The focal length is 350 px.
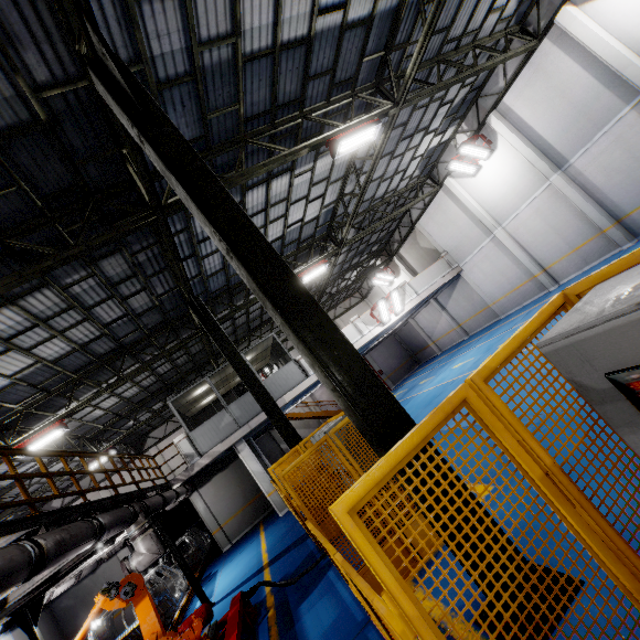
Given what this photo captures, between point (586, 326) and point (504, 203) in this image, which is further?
point (504, 203)

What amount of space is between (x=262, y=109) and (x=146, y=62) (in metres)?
3.14

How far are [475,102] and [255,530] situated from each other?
2264 centimetres

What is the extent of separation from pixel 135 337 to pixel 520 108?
18.4 meters

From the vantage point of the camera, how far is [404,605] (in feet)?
4.90

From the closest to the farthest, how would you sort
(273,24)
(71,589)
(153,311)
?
(273,24)
(153,311)
(71,589)

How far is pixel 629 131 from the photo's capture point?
12553mm

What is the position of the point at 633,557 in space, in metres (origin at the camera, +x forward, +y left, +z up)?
(1.73, -1.54, -1.16)

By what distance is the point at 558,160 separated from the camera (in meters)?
14.8

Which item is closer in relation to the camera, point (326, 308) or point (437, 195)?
point (437, 195)

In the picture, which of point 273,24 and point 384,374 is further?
point 384,374

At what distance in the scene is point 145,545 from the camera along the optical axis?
326 inches

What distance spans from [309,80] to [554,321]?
10.7 metres

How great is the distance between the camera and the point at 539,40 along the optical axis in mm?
13155

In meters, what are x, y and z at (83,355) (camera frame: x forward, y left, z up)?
(12.49, 8.39, -1.28)

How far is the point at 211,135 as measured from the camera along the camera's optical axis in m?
8.38

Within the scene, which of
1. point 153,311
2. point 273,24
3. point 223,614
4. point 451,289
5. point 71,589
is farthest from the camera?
point 451,289

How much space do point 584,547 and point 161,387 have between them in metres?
21.5

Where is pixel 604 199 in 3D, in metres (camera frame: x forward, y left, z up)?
(14.25, -11.44, 4.86)

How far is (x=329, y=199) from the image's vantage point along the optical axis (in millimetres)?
14988

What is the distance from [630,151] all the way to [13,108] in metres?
17.8

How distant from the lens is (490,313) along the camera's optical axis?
2261 centimetres

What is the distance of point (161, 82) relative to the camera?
6.66 metres
